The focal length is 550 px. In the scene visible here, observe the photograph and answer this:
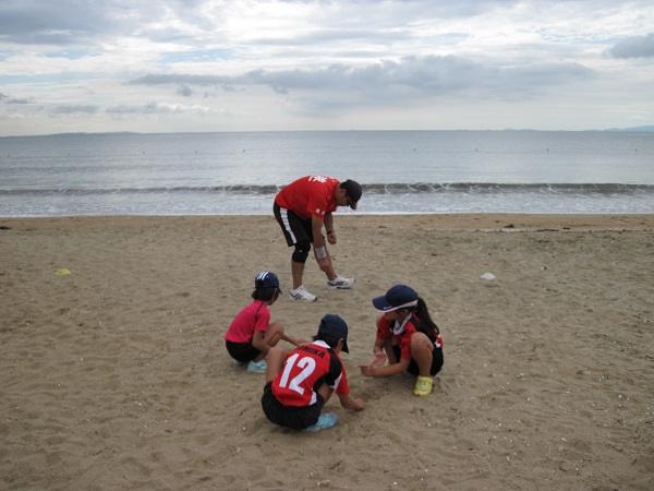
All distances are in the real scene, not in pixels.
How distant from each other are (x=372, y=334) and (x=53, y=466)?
3.08 m

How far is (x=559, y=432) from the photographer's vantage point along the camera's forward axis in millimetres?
3691

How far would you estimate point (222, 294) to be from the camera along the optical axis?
696cm

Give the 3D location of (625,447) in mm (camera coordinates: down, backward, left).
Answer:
(1294, -3512, -1907)

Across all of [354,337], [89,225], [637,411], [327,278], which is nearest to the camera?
[637,411]

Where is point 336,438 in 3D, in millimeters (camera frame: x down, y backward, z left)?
(1275, -3639, -61)

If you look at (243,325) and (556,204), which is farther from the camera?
(556,204)

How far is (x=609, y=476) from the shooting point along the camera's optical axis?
3.24m

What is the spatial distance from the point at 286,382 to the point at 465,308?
3.33m

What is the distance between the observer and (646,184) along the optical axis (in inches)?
1035

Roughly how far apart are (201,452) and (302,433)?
26.4 inches

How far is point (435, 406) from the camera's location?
4.04m

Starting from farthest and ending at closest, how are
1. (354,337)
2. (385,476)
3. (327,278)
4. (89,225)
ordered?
(89,225) > (327,278) > (354,337) > (385,476)

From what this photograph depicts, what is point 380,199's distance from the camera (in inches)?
881

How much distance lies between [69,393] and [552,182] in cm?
2734

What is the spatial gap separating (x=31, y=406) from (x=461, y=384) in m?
3.33

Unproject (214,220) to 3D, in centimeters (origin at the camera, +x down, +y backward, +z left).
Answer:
(-69, -1544, 317)

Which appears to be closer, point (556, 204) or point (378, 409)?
point (378, 409)

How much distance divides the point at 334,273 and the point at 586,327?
2.98m

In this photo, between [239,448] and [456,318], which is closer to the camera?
[239,448]

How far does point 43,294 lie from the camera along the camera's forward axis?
274 inches

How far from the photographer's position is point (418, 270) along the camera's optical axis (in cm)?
805

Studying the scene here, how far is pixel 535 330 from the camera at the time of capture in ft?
18.4
